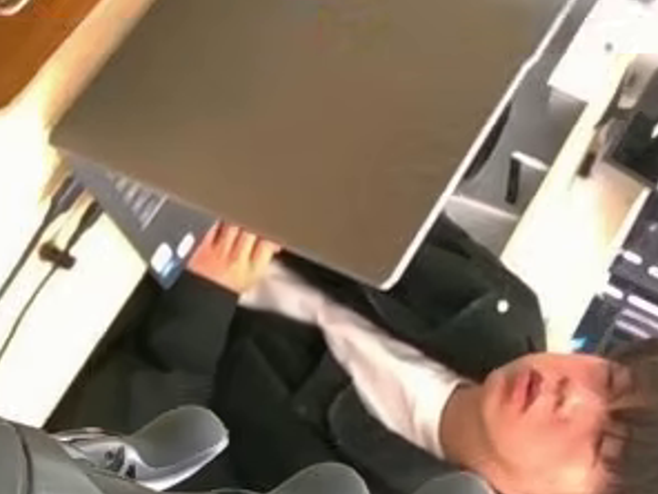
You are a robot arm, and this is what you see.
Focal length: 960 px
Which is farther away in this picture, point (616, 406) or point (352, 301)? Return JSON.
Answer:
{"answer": "point (352, 301)"}
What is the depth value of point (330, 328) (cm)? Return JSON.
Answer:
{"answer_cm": 98}
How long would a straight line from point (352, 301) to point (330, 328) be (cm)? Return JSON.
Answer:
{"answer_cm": 4}
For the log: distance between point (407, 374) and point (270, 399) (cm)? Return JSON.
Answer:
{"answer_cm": 14}
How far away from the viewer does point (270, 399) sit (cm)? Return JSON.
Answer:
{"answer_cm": 94}
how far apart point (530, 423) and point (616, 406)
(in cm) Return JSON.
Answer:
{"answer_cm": 8}
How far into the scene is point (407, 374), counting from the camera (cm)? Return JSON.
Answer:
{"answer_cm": 94}
